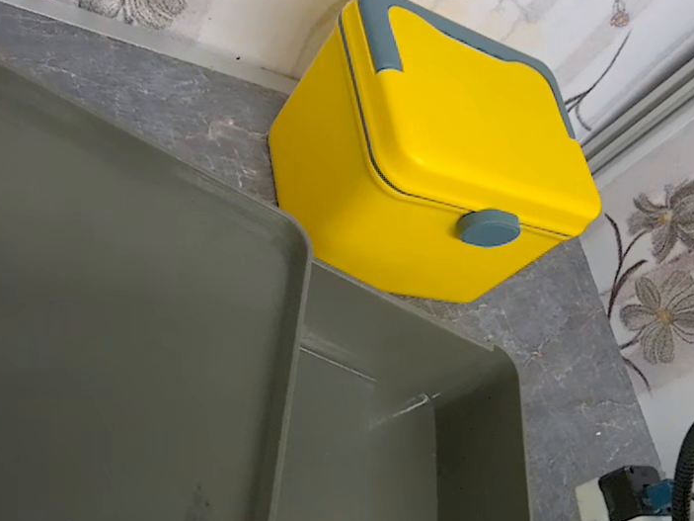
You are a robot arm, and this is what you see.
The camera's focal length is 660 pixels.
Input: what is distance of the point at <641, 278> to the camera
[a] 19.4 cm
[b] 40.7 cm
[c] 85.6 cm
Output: c
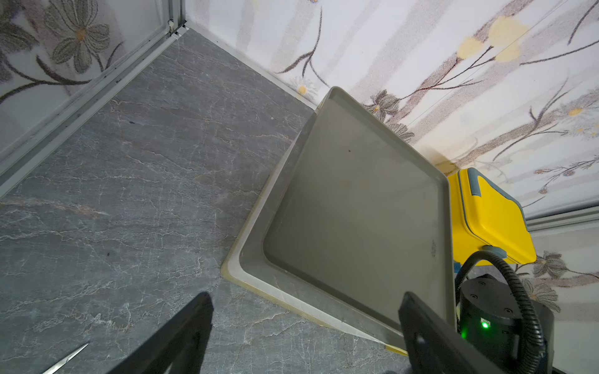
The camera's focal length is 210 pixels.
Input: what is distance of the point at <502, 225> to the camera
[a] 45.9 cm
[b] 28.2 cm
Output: a
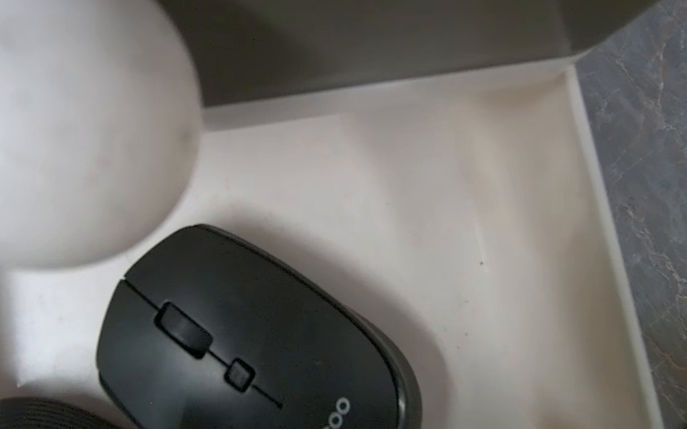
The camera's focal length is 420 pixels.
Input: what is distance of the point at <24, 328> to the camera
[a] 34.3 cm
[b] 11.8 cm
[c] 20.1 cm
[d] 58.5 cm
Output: b
